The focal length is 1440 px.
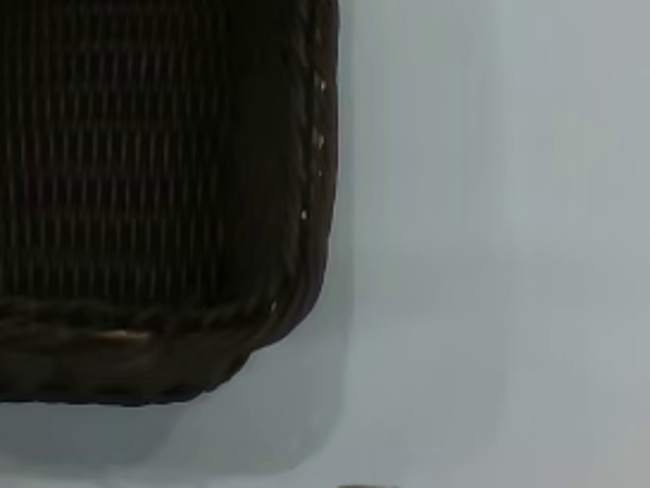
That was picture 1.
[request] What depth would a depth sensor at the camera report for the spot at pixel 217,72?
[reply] 58.0 cm.
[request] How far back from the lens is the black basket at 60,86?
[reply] 57.4 cm.
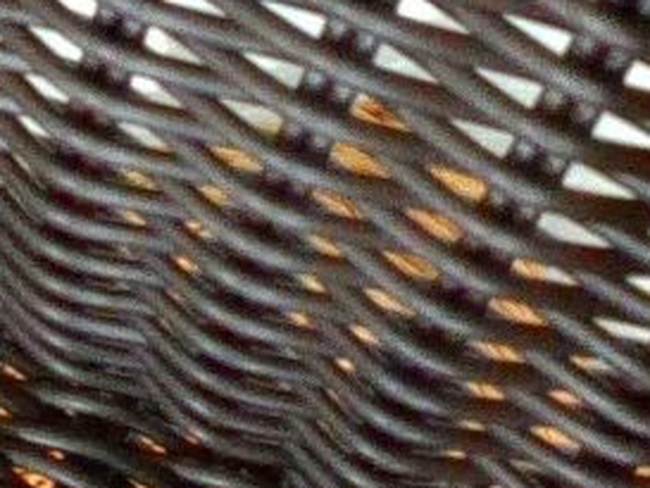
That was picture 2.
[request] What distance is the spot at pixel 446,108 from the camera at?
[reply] 15.5 cm.
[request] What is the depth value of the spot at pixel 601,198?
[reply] 15.5 cm.
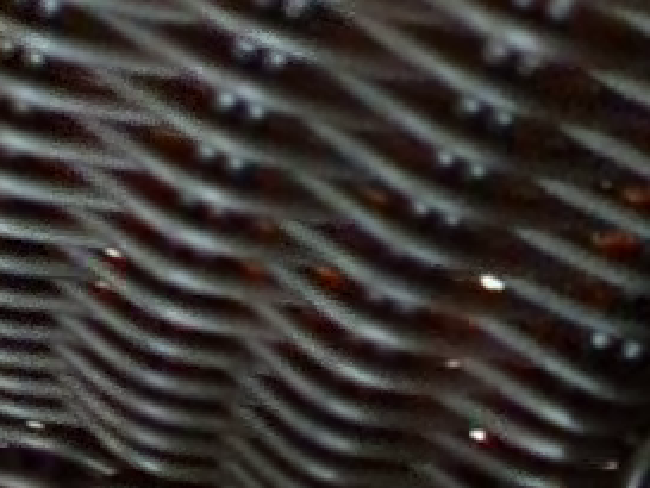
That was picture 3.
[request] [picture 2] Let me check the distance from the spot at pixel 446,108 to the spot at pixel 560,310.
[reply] 2.6 cm.
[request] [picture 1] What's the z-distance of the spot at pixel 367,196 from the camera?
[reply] 56.0 cm.
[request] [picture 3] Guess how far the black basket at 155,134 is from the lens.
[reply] 16.7 cm.
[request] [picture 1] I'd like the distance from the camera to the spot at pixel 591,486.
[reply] 50.4 cm.
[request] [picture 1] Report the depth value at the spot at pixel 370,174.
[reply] 56.5 cm.
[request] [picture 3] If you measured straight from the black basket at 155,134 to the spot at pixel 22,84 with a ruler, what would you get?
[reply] 1.6 cm.
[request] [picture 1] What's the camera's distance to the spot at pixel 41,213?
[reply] 54.3 cm.
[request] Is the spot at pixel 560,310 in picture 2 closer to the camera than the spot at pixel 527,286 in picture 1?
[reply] Yes.
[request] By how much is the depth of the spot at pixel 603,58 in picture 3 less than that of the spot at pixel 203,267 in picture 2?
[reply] 2.5 cm.
